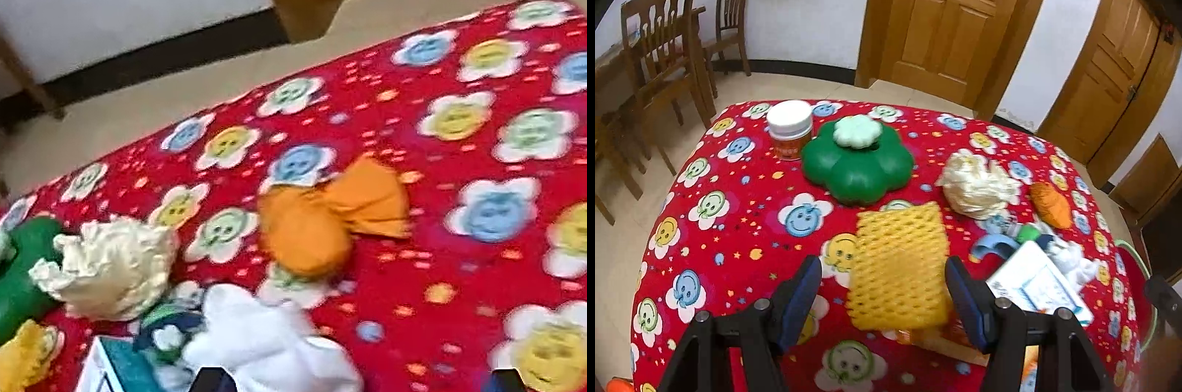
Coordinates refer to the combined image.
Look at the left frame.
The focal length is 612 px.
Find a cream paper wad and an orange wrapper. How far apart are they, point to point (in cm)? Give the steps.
Cream paper wad: pixel (110, 276), depth ≈ 26.8 cm
Orange wrapper: pixel (330, 222), depth ≈ 25.1 cm
Offset in the image plane ≈ 10.7 cm
Depth offset = 26.8 − 25.1 = 1.7 cm
Distance = √(offset in the image plane² + depth offset²) = √(10.7² + 1.7²) = 10.8 cm
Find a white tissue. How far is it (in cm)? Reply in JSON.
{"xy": [278, 379], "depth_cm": 19.3}
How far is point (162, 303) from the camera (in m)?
0.28
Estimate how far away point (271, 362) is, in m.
0.20
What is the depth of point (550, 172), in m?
0.26
